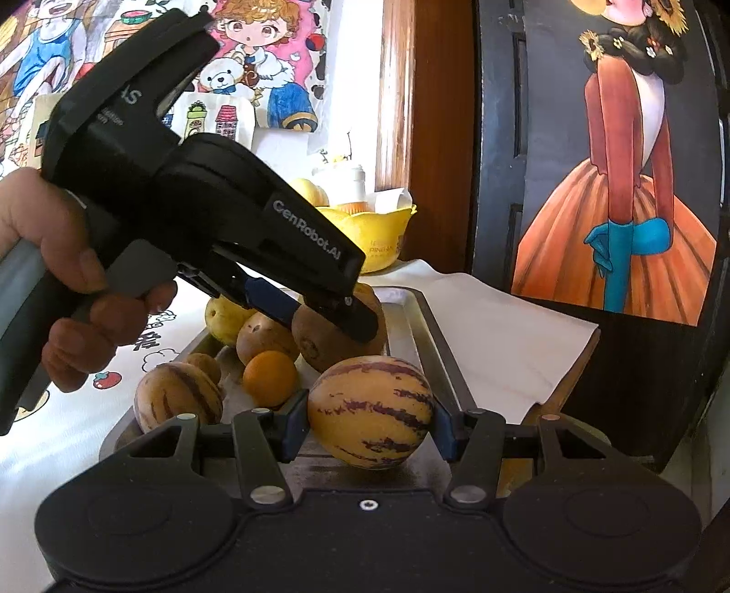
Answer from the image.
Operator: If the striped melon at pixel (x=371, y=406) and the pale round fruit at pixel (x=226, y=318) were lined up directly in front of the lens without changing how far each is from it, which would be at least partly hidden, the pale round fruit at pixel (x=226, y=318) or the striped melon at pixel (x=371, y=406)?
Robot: the pale round fruit
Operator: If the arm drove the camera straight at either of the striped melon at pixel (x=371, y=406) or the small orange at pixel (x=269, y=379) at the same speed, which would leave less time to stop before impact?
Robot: the striped melon
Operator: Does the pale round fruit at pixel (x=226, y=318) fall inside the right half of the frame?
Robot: no
